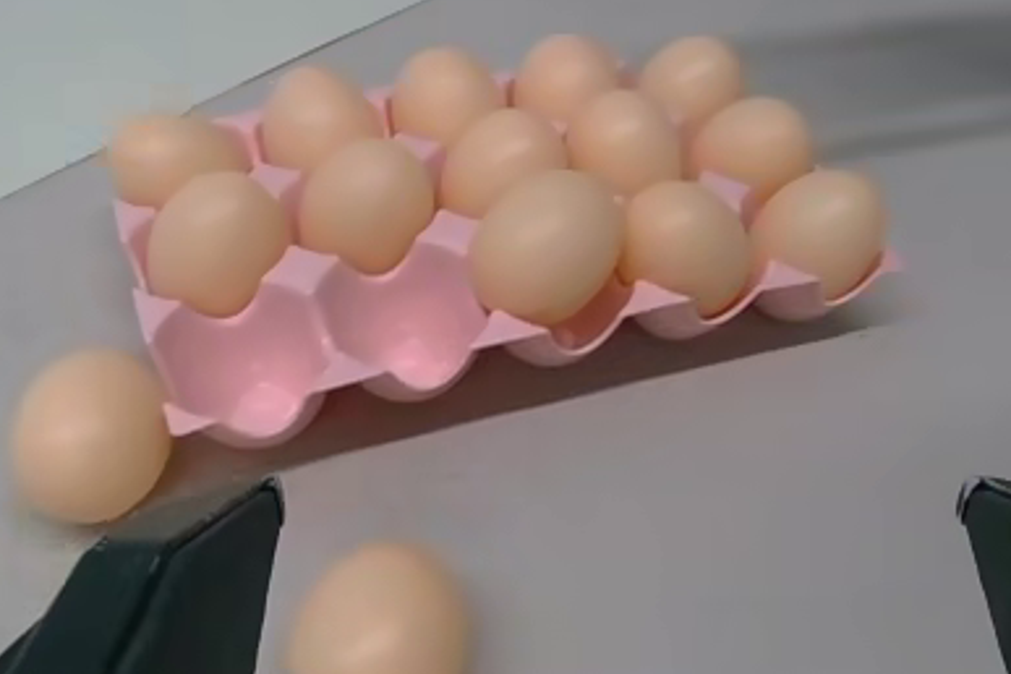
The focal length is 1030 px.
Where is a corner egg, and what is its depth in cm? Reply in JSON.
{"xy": [320, 113], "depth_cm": 32.5}
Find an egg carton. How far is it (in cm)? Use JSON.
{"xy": [325, 327], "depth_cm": 28.5}
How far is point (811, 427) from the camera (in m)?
0.307
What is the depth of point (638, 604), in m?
0.260
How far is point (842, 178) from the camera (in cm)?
31.7
